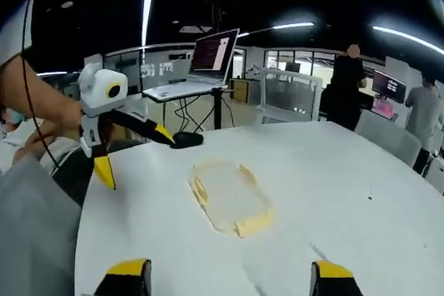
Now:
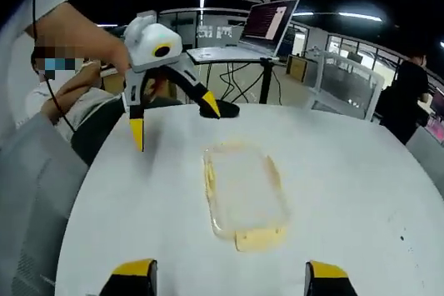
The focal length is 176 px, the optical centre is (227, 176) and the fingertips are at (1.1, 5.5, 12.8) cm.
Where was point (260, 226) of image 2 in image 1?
[251, 215]
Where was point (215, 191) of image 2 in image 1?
[207, 199]
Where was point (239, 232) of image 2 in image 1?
[239, 223]
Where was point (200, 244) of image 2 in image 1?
[208, 241]
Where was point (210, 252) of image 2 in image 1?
[218, 244]
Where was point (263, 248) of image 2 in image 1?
[259, 230]
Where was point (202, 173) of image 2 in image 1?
[190, 190]
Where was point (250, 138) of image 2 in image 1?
[220, 157]
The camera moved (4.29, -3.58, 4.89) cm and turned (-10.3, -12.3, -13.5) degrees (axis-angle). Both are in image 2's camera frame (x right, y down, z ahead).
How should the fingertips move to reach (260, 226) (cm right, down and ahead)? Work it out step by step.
In image 1: (251, 215)
Lens distortion: small
Without the rotation = (251, 215) rotated by (10.3, 12.3, 13.5) degrees = (283, 193)
Disparity in y = 193 − 226 = -33 px
Pixels from centre = 193 − 176 = 17 px
Depth = (focal length × move down − pixels from centre × move ahead) / disparity = (176 × (-3.58) − 17 × 4.89) / (-33) = (-630.08 − 83.13) / (-33) = -713.21 / (-33) = 21.6 cm
Right of the camera ≈ 4.3 cm
Down from the camera ≈ 6.5 cm
Offset = (right, down, depth) − fingertips = (4.3, 6.5, 21.6) − (1.1, 5.5, 12.8) = (3.2, 1.0, 8.8) cm
Between the fingers? no
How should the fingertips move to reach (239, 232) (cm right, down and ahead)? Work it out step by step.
In image 1: (239, 223)
Lens distortion: small
Without the rotation = (239, 223) rotated by (10.3, 12.3, 13.5) degrees = (269, 197)
Disparity in y = 197 − 232 = -35 px
Pixels from centre = 197 − 176 = 21 px
Depth = (focal length × move down − pixels from centre × move ahead) / disparity = (176 × (-3.58) − 21 × 4.89) / (-35) = (-630.08 − 102.69) / (-35) = -732.77 / (-35) = 20.9 cm
Right of the camera ≈ 1.5 cm
Down from the camera ≈ 6.9 cm
Offset = (right, down, depth) − fingertips = (1.5, 6.9, 20.9) − (1.1, 5.5, 12.8) = (0.4, 1.4, 8.1) cm
Between the fingers? no
